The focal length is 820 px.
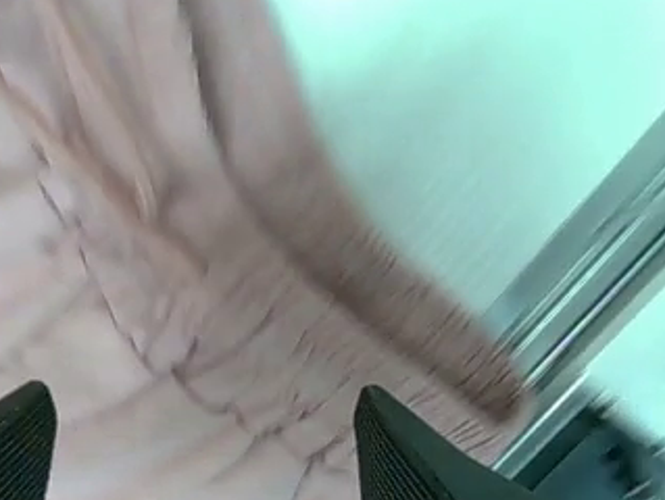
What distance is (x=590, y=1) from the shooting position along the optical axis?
0.248 meters

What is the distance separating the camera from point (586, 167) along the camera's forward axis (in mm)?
265

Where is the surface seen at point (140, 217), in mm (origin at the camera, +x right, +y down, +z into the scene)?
(-56, -9, 237)

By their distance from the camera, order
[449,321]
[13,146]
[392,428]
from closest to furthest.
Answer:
[392,428]
[13,146]
[449,321]

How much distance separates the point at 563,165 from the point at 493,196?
0.024 m

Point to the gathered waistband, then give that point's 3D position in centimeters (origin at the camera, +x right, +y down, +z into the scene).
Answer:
(403, 305), at (2.2, 1.8, 26.6)

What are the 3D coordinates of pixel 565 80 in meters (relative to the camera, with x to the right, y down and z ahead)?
(0.068, -0.050, 0.254)

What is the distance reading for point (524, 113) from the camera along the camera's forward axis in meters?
0.255

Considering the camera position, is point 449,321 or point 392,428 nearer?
point 392,428

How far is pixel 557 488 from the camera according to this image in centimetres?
29.6

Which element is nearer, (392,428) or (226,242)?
(392,428)

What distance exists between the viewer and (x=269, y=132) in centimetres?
23.8

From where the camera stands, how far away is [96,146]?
8.98 inches

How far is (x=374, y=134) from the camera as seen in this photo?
0.246m

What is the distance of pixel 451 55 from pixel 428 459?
0.161 meters

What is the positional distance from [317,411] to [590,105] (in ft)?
0.418

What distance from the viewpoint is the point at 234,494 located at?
275 mm

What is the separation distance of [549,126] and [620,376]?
0.307 feet
